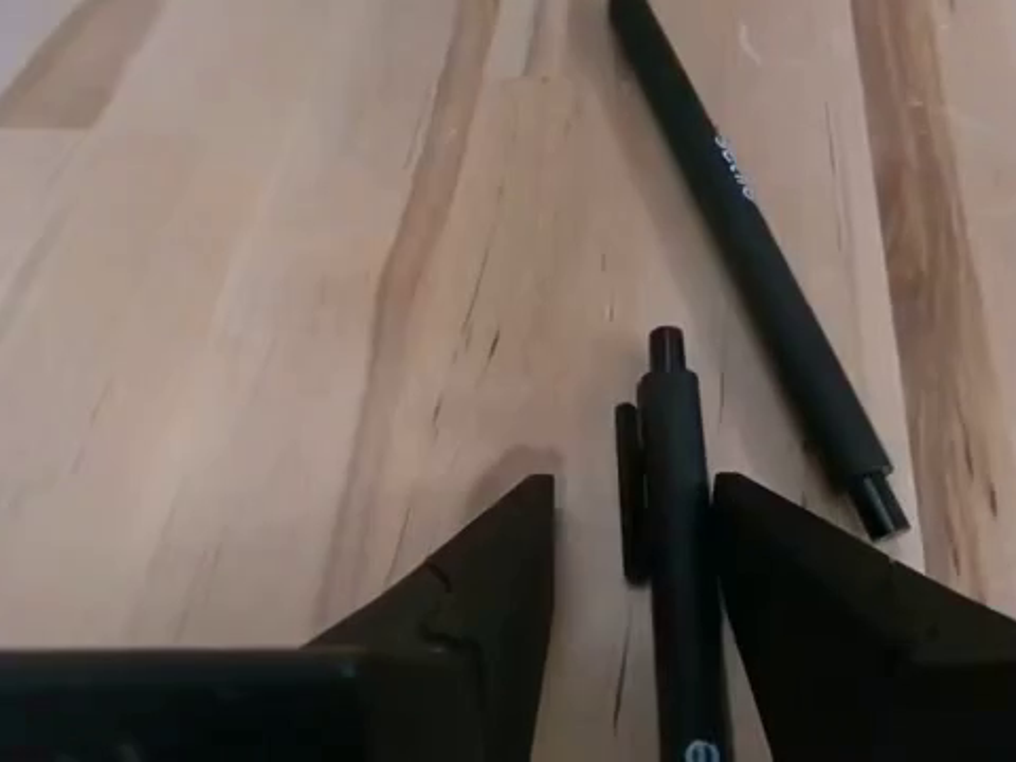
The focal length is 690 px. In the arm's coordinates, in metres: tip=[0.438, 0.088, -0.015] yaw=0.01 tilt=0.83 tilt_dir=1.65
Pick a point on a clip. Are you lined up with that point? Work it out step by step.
Clip: pixel (633, 498)
Going straight down, the gripper lands at: (644, 500)
Offset right in the image: about -0.002 m
Offset up in the image: about -0.003 m
Image right, in the arm's axes = (cos(yaw), sin(yaw)) = (cos(0.01), sin(0.01)) = (1.000, 0.010)
Image up, in the arm's axes = (-sin(yaw), cos(yaw)) = (-0.010, 1.000)
Move = offset right * image right + offset up * image up = -0.002 * (1.000, 0.010) + (-0.003) * (-0.010, 1.000) = (-0.002, -0.003) m
New position = tip + move = (0.438, 0.088) + (-0.002, -0.003) = (0.436, 0.085) m
Distance to move = sqrt((-0.002)^2 + (-0.003)^2) = 0.004 m
Lined up (within 0.02 m)? 0.004 < 0.02, so yes
